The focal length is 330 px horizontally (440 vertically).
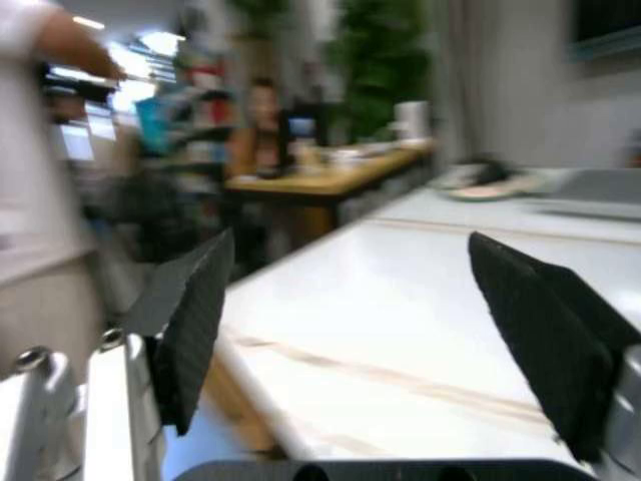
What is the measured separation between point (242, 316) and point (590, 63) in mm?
2423

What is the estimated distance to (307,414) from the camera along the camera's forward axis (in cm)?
31.3

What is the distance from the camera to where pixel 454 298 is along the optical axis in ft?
1.358

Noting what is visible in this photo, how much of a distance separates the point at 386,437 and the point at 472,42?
2.788 m

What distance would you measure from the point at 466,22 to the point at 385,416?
2.699 meters

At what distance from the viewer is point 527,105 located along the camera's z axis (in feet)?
7.481

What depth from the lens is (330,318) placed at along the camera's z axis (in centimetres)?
44.7

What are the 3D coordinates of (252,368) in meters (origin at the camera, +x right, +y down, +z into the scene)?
(-0.080, 0.116, 0.397)

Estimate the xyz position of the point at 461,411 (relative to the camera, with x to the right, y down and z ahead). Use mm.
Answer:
(120, 107, 272)

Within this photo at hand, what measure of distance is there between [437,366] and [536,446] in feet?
0.330

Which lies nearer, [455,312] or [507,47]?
[455,312]

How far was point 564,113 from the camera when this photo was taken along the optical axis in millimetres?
2100

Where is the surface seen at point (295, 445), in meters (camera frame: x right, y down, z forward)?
(-0.020, 0.136, 0.287)

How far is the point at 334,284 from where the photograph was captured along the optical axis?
0.531 meters

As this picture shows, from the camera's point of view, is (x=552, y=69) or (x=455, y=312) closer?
(x=455, y=312)

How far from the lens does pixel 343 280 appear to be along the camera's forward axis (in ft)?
1.765

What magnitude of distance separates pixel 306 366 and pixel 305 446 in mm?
94

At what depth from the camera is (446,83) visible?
2.513 meters

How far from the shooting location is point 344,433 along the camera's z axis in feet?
0.930

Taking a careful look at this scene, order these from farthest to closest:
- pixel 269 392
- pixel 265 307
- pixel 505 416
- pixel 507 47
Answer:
pixel 507 47 → pixel 265 307 → pixel 269 392 → pixel 505 416

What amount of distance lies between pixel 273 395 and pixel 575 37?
7.978 feet

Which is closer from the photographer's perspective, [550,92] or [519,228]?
[519,228]

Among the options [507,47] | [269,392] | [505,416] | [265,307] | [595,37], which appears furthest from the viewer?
[507,47]
